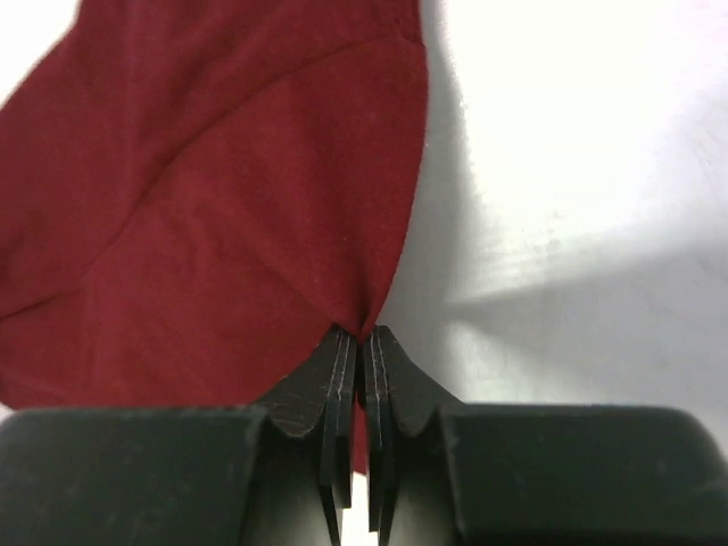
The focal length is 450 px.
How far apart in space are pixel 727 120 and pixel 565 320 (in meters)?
0.065

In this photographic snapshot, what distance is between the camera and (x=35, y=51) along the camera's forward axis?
248 millimetres

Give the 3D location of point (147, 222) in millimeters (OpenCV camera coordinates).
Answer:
(-104, -24, 215)

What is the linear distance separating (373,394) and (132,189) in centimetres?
18.0

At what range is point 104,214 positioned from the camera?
235mm

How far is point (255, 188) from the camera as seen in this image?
0.572ft

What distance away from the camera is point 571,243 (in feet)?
0.432

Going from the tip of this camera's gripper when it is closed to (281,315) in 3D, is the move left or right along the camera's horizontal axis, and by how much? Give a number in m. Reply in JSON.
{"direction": "left", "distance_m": 0.030}

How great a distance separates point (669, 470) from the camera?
0.097ft

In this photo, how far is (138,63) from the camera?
0.189 m

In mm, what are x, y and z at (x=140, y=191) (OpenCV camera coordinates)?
(-105, -38, 211)

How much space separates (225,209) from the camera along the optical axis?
18.4 centimetres

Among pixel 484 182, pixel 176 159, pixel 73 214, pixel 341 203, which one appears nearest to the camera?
pixel 484 182

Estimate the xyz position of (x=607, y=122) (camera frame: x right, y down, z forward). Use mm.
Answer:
(66, -40, 119)

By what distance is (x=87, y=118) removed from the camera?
22.5 centimetres

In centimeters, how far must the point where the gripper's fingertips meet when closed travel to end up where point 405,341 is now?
3.0

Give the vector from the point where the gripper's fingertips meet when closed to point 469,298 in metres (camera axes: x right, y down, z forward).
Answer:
(0.040, -0.009, 0.003)

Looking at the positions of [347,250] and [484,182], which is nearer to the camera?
[484,182]

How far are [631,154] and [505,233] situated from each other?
4.0 cm

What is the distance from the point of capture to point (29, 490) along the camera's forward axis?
2.9cm

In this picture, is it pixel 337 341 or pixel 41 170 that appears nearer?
pixel 337 341

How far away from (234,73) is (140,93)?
0.051 m

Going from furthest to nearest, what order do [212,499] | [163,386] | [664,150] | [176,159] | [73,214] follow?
1. [73,214]
2. [163,386]
3. [176,159]
4. [664,150]
5. [212,499]

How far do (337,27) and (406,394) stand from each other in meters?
0.123

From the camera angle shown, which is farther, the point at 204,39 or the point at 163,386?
the point at 163,386

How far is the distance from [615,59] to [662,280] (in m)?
0.060

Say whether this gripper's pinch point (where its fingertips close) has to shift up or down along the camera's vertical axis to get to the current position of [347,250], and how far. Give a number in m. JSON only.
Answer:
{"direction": "up", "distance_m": 0.026}
